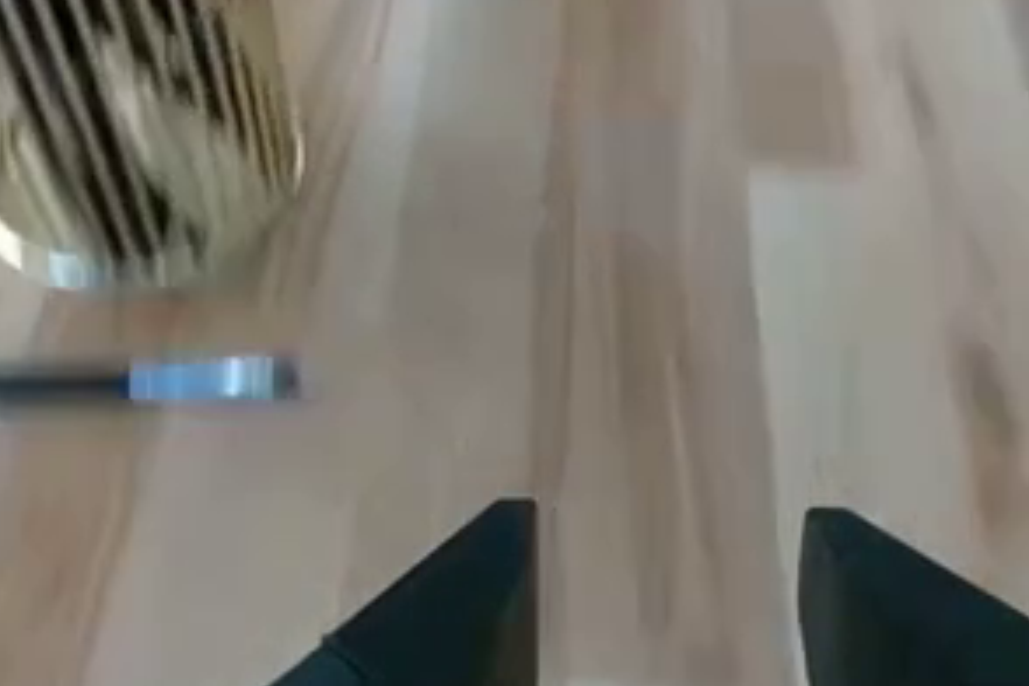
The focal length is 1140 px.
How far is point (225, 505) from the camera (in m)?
0.233
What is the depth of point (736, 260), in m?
0.282
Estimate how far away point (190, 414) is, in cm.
24.6
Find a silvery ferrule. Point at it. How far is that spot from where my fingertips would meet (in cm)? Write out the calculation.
Where the fingertips would meet: at (694, 564), depth ≈ 11.0 cm
Silvery ferrule: at (204, 379), depth ≈ 25.0 cm
Ahead = object depth − fingertip depth = 25.0 − 11.0 = 14.0 cm
Right of the fingertips ≈ -9.5 cm
Down from the fingertips ≈ -1.6 cm
Distance = √(ahead² + right² + down²) = √(14.0² + (-9.5)² + (-1.6)²) = 17.0 cm
